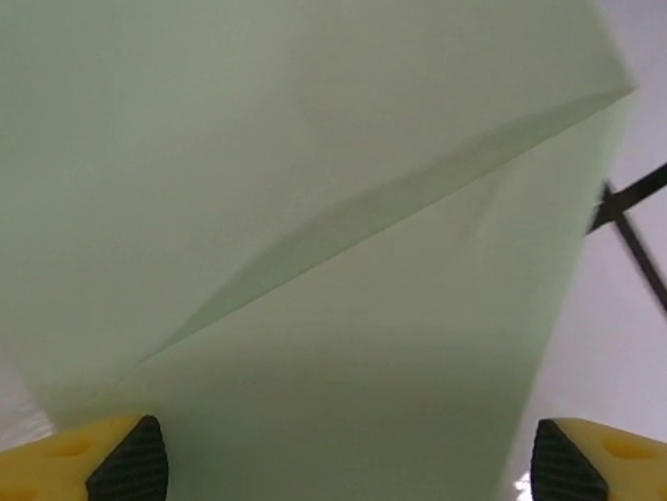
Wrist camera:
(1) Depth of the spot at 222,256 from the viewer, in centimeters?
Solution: 11.4cm
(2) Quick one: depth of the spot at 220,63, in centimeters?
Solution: 11.6cm
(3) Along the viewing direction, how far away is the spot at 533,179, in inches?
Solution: 4.8in
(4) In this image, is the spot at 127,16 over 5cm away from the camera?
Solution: yep
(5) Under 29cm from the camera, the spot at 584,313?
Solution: yep
